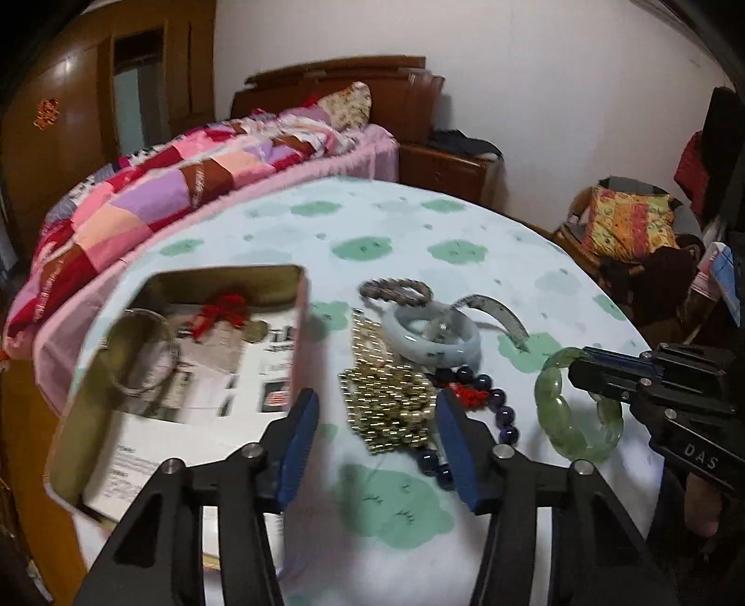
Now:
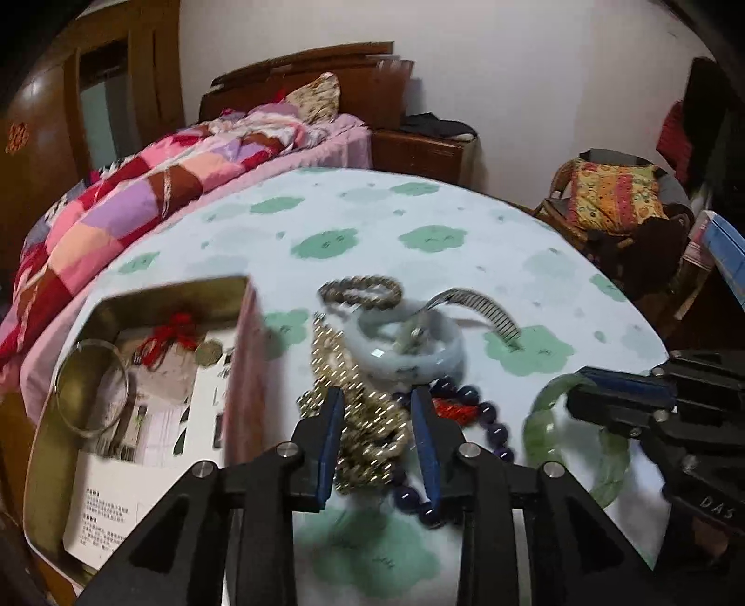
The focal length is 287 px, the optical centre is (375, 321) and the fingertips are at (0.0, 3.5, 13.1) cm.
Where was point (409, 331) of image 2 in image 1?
[437, 326]
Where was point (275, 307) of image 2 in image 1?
[318, 298]
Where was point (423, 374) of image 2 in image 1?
[447, 359]
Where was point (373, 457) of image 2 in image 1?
[405, 424]
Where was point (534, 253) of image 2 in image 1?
[546, 272]
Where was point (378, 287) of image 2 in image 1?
[410, 289]
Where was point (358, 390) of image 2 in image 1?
[393, 370]
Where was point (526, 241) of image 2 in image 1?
[540, 261]
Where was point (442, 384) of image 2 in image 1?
[462, 370]
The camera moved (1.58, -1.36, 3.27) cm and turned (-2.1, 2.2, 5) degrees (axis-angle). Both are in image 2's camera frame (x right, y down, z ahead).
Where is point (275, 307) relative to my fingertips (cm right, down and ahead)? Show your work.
In image 1: (318, 298)
Lens distortion: too large to triangulate
Depth by eye ≈ 21.2 cm
Right of the camera ≈ -7.7 cm
Down from the camera ≈ -1.1 cm
From the fingertips = (right, down, depth) - fingertips = (-7.7, -1.1, 21.2) - (0.0, 3.5, 13.1) = (-7.7, -4.6, 8.1) cm
If I closed now, would that point be between the fingertips? no
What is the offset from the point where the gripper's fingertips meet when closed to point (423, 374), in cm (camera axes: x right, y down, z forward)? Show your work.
In image 1: (447, 359)
Lens distortion: small
Without the rotation = (447, 359) rotated by (2.1, -2.2, -5) degrees = (438, 342)
Parallax in y = 342 - 374 = -32 px
Pixels from centre = 342 - 321 = 21 px
Depth = (focal length · move down - pixels from centre · move ahead) / parallax = (287 · (-1.36) - 21 · 3.27) / (-32) = (-390.32 - 68.67) / (-32) = -458.99 / (-32) = 14.3 cm
Right of the camera = (x - centre x) · depth / focal length = (423 - 375) · 14.3 / 287 = 2.4 cm
Down from the camera = (y - centre y) · depth / focal length = (374 - 321) · 14.3 / 287 = 2.6 cm
From the fingertips = (right, down, depth) - fingertips = (2.4, 2.6, 14.3) - (0.0, 3.5, 13.1) = (2.4, -0.9, 1.2) cm
If I closed now, would that point be between the fingertips? maybe
